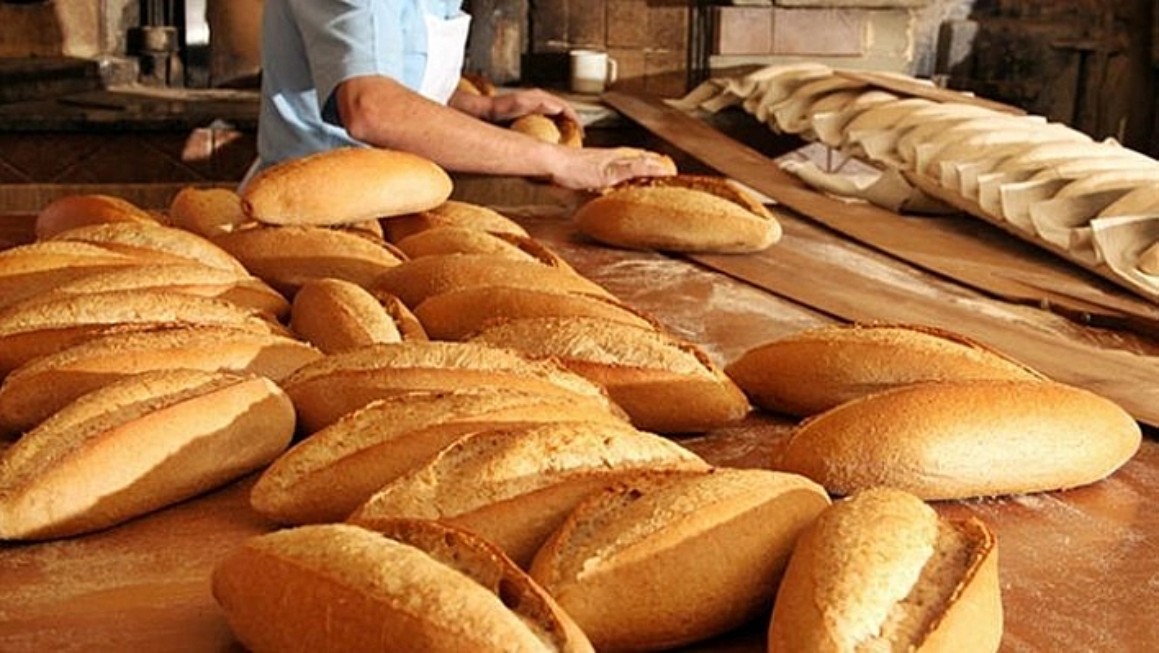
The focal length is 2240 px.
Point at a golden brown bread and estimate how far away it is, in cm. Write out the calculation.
Location: (395, 445)
Edge pixels: (251, 495), (601, 403)
Size in the image = sqrt((601 - 251)^2 + (495 - 403)^2) = 362 px
Real size ≈ 27.0 cm
Depth = focal length * real size / size in the image = 2240 * 27.0 / 362 = 167.1 cm
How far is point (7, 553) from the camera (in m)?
1.64
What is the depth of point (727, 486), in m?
1.59
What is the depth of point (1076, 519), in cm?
172.6
